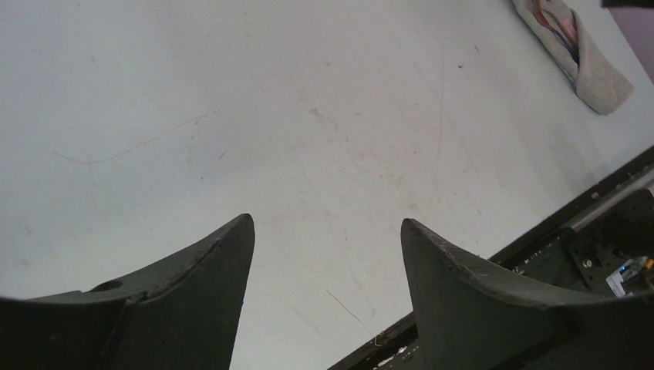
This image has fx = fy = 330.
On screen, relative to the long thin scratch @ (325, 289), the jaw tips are higher.
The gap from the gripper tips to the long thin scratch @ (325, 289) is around 0.242 m.
